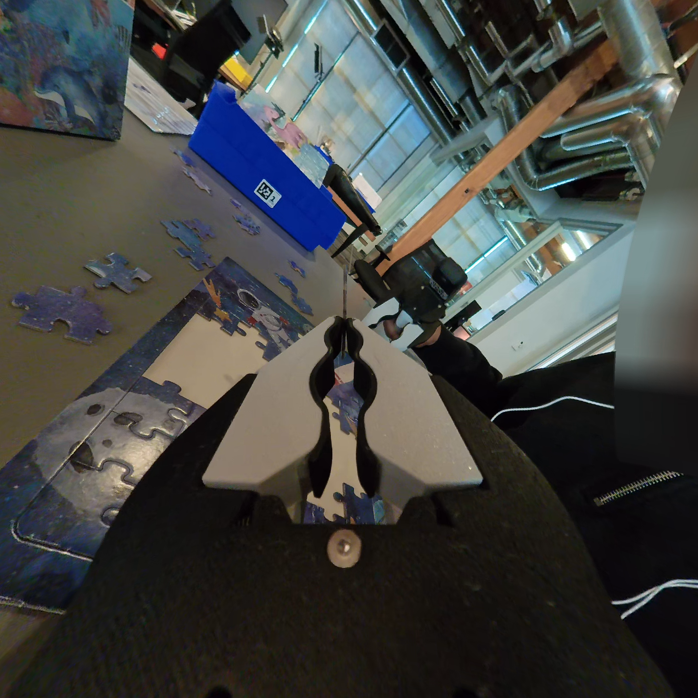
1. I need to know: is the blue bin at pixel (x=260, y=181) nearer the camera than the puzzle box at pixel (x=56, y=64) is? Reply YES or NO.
NO
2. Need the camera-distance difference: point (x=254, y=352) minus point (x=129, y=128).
-10.4 centimetres
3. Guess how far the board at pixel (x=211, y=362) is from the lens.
20.7 centimetres
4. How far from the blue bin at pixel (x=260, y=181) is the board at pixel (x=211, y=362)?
44.0 centimetres
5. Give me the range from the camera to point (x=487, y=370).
52.4 centimetres
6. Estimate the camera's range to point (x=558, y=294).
283.7 centimetres
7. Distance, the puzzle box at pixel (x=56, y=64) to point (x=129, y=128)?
15.2 centimetres
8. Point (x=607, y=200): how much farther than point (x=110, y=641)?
306.8 centimetres
